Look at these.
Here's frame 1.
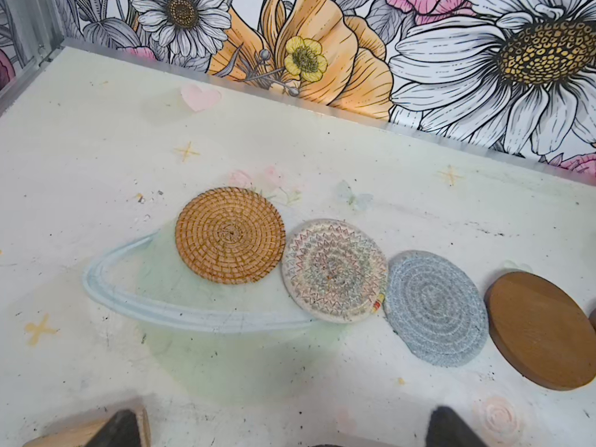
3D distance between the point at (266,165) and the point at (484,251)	10 inches.
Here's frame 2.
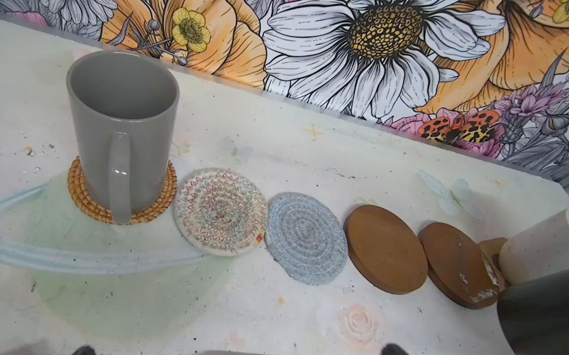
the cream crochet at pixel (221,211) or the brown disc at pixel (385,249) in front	The cream crochet.
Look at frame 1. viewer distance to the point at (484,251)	17 inches.
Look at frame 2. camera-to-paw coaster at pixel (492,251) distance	19 inches.
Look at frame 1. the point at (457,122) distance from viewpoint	22 inches.
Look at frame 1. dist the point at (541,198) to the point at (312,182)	12 inches.
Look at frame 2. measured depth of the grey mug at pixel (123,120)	8 inches.
